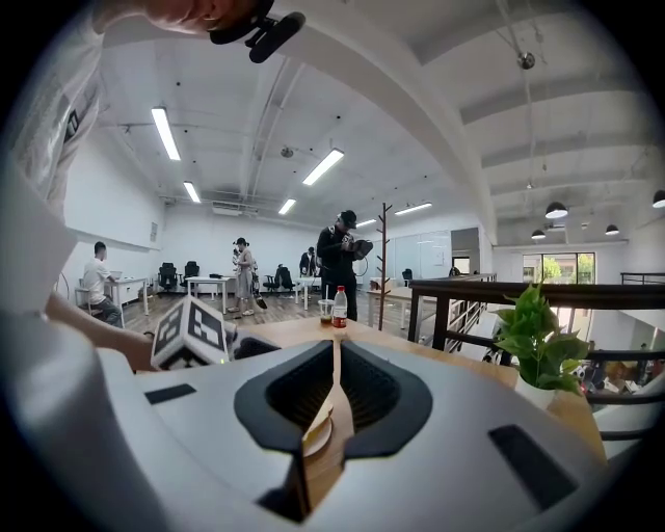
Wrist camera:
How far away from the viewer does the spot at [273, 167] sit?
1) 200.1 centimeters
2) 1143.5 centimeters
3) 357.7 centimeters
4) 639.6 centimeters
3

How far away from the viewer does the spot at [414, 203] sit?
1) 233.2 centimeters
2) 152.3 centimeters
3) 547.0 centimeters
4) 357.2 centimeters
3

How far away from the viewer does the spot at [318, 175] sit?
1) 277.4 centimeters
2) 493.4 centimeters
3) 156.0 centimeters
1

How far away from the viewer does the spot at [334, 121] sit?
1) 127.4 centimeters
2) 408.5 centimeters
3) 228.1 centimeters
3

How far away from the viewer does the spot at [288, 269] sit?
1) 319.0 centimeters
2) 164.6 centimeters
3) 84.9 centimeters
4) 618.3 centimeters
4

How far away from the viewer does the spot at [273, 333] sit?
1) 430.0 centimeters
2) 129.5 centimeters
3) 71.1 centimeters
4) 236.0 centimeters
3

